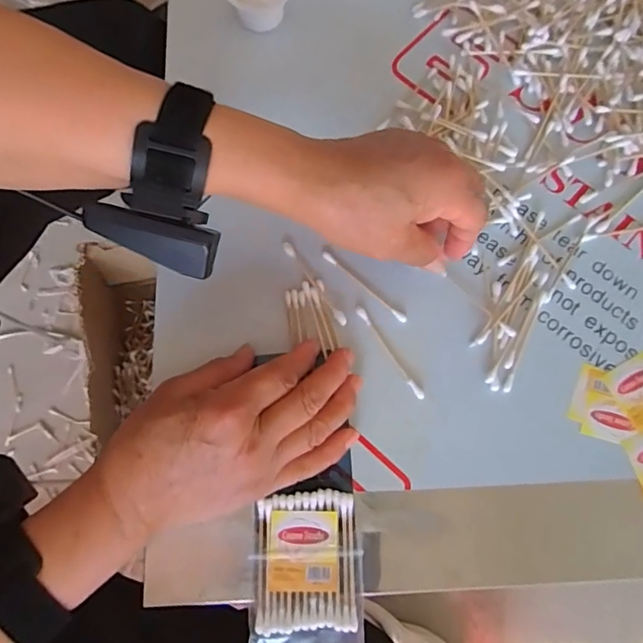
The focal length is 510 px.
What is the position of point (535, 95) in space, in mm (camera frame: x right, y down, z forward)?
(164, -173, 390)

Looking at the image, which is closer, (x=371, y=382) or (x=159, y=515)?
(x=159, y=515)

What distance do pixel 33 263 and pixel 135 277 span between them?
203mm

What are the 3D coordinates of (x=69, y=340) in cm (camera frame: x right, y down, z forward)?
(-38.9, 2.9, 79.0)

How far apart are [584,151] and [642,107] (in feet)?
0.21

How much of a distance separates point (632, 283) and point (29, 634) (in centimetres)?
41.0

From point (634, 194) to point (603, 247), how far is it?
0.05m

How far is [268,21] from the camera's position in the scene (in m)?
0.39

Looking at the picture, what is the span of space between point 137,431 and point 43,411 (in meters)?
0.59

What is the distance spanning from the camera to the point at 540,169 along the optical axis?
0.37 metres

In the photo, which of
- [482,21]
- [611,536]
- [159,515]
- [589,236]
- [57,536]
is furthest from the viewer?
[482,21]

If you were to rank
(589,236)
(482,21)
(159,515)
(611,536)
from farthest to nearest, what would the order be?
(482,21)
(589,236)
(611,536)
(159,515)

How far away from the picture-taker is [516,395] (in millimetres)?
330

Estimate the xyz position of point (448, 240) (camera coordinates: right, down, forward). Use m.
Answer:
(0.080, -0.050, 0.319)

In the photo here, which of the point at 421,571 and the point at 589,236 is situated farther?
the point at 589,236

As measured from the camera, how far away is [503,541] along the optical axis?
30.7 centimetres

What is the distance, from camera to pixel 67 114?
8.96 inches

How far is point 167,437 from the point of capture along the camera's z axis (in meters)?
0.27

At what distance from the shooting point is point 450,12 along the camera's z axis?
1.339ft

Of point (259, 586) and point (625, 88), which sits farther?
point (625, 88)

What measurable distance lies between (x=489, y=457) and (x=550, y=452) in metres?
0.04

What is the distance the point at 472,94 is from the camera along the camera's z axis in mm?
384

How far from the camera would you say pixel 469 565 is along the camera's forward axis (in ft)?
1.00
